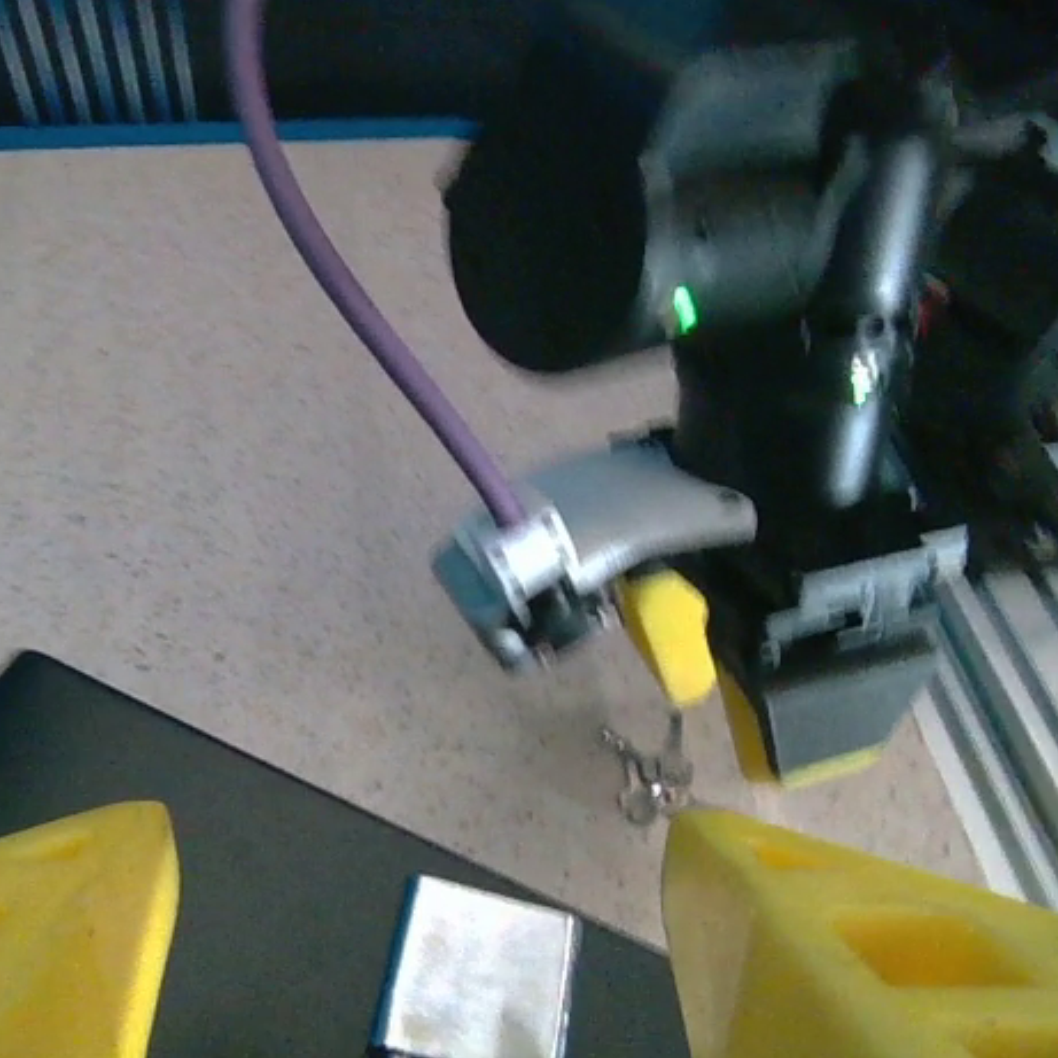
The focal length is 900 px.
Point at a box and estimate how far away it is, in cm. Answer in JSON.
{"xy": [83, 747], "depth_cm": 17.3}
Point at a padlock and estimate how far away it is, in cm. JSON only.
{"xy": [473, 988], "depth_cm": 13.7}
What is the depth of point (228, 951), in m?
0.15
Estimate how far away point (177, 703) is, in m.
0.37
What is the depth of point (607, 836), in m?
0.34
